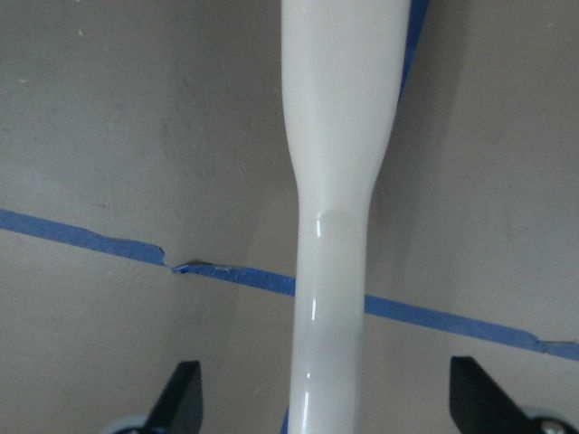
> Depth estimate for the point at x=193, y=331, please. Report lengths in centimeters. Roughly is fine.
21 cm.
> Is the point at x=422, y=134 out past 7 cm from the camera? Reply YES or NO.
YES.
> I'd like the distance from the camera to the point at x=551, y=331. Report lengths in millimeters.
209 mm.
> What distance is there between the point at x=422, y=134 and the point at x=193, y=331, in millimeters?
146 mm.
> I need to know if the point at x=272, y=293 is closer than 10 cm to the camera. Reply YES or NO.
NO.
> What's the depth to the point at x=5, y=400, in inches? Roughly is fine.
9 in.
